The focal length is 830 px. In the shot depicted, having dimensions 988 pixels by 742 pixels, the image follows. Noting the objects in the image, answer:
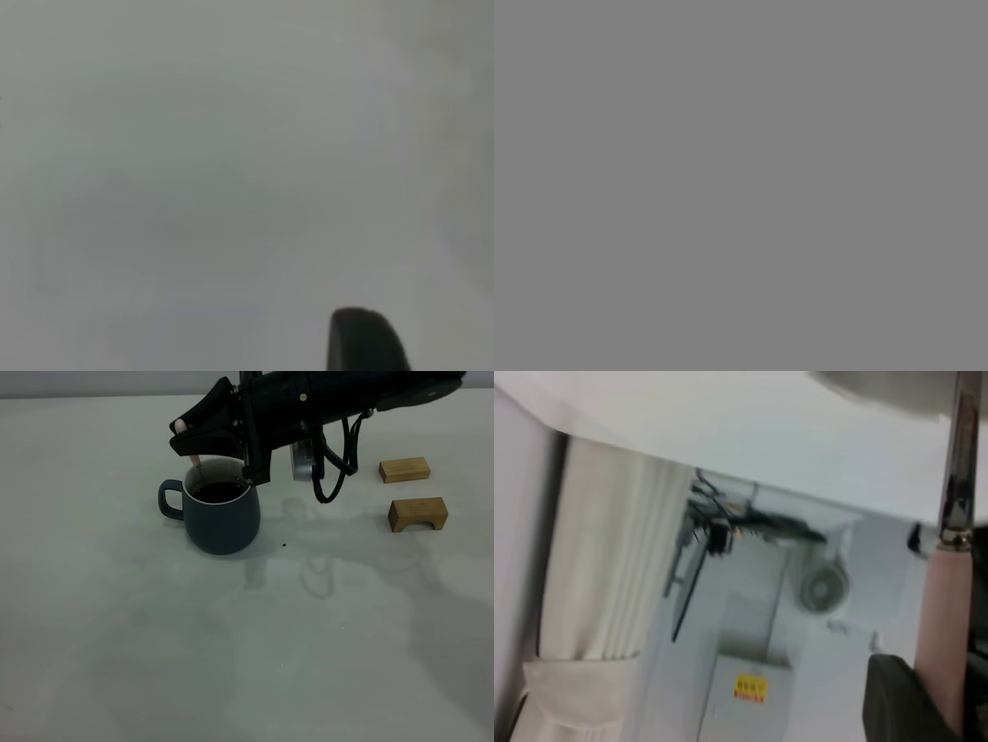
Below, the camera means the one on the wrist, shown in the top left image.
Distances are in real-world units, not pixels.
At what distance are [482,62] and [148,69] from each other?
8.62 inches

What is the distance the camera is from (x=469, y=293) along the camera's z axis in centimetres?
49.0

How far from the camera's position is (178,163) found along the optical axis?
0.520 m

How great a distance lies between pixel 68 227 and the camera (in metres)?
0.500

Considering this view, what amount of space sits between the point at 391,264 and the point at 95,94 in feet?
0.714

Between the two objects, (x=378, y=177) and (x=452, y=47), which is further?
(x=452, y=47)

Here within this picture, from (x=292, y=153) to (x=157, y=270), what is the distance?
0.114 m

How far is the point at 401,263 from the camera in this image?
0.496 meters

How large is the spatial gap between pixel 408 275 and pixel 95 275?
0.183m

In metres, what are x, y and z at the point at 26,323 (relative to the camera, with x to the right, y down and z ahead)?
(-0.128, 0.080, 0.474)

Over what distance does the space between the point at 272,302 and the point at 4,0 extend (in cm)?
28.3

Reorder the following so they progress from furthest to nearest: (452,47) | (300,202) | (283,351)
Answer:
(452,47), (300,202), (283,351)

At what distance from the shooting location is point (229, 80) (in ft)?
1.794

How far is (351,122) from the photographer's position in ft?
1.758

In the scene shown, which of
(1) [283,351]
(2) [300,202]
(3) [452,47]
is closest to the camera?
(1) [283,351]

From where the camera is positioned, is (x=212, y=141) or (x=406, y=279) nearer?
(x=406, y=279)

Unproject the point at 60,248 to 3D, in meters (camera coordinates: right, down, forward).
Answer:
(-0.113, 0.038, 0.494)

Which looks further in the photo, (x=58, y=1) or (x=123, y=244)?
(x=58, y=1)

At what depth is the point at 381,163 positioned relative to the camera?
20.63 inches

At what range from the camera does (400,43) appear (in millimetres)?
562

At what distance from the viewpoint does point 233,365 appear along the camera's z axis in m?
0.468

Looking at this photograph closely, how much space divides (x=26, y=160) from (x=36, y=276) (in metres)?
0.079

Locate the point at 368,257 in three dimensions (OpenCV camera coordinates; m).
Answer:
(0.071, 0.043, 0.497)
